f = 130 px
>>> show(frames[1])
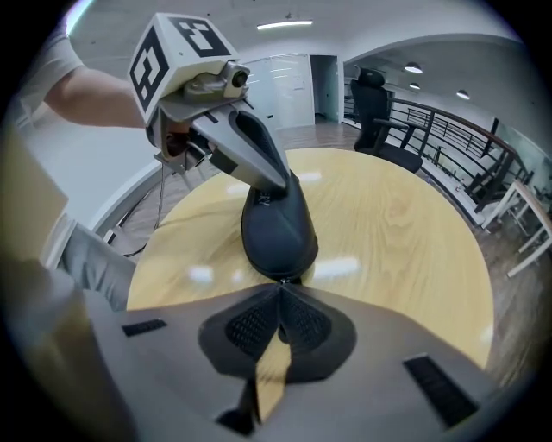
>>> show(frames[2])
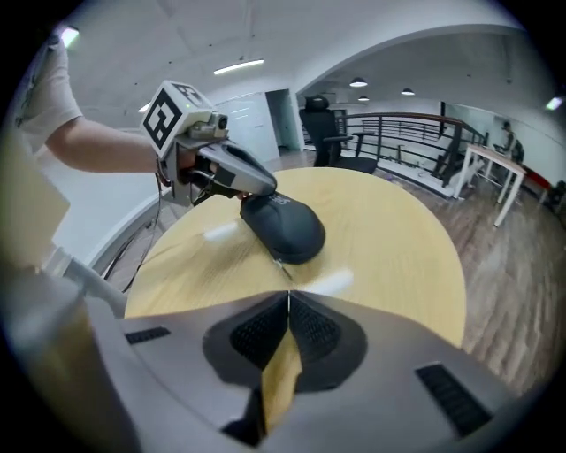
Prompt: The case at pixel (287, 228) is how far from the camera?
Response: about 13.8 cm

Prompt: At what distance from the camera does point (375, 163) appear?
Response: about 107.4 cm

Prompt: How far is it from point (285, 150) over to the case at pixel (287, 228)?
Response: about 559.1 cm

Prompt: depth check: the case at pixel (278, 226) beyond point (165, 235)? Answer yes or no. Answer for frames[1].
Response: no

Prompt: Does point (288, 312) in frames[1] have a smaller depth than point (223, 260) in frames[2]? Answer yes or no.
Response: yes

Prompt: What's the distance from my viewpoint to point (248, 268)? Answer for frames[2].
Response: about 15.9 cm

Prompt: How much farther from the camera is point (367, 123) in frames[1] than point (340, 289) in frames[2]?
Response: 68.5 cm

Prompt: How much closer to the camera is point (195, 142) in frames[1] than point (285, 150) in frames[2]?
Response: 482.0 cm

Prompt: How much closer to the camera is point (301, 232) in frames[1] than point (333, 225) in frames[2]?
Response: 7.0 cm

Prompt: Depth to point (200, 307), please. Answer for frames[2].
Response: about 12.4 cm

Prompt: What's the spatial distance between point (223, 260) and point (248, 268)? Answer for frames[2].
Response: about 4.7 cm

